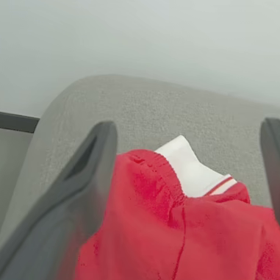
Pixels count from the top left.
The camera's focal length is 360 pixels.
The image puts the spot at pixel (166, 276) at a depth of fifteen centimetres.
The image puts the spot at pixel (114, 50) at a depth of seventy centimetres.
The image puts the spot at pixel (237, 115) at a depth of forty-seven centimetres.
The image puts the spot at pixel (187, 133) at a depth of forty-one centimetres.
